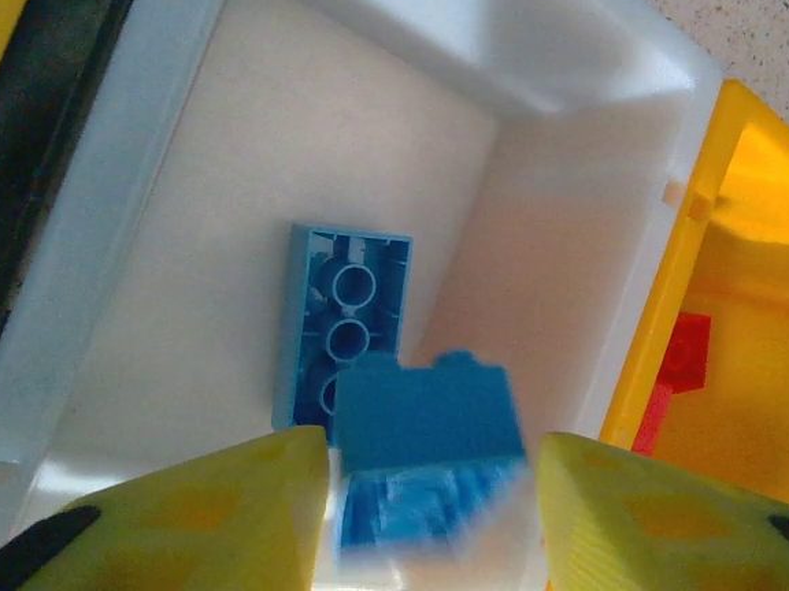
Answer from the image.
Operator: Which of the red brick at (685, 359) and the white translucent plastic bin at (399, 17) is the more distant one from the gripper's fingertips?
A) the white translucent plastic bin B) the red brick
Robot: B
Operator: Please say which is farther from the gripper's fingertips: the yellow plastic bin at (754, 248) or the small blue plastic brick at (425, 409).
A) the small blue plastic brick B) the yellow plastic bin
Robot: B
